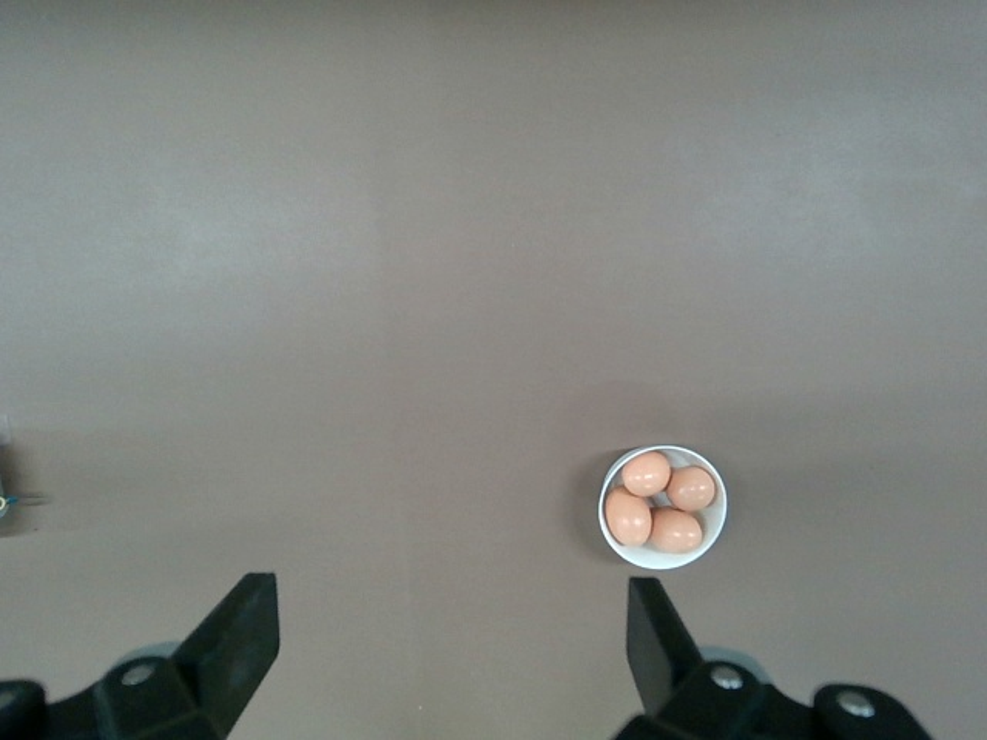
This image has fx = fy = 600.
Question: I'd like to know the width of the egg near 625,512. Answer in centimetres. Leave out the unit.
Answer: 4.2

